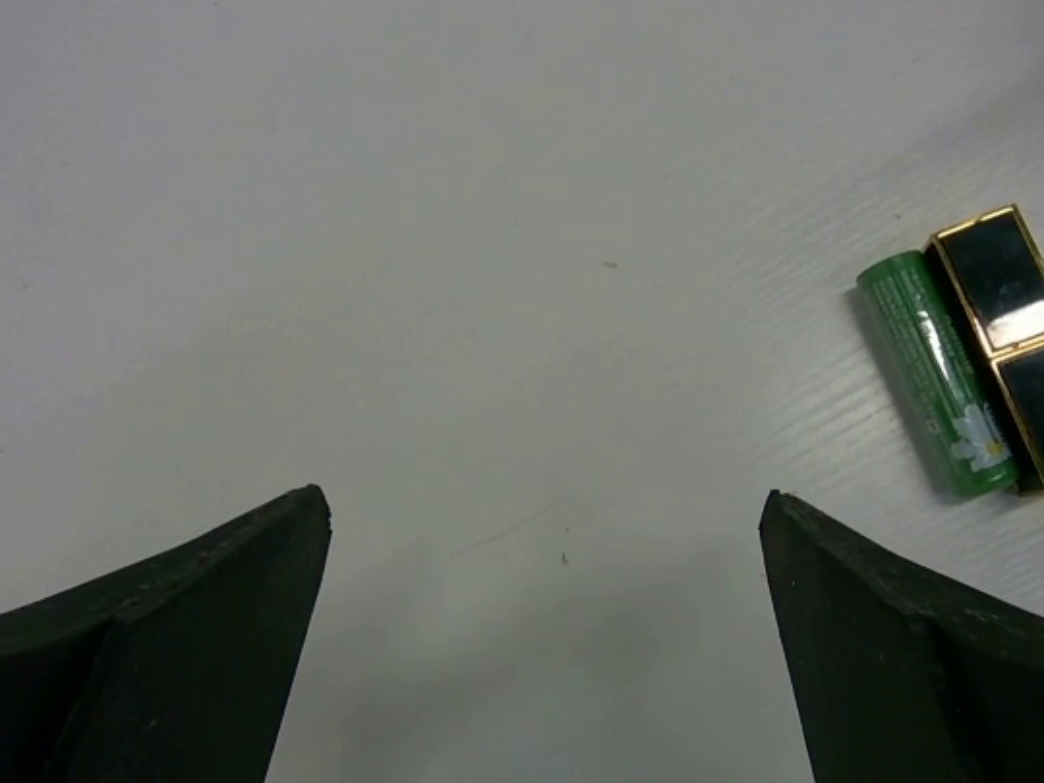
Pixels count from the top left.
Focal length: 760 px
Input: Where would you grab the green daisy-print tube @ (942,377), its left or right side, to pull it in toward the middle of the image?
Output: Left
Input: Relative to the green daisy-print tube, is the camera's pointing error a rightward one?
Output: No
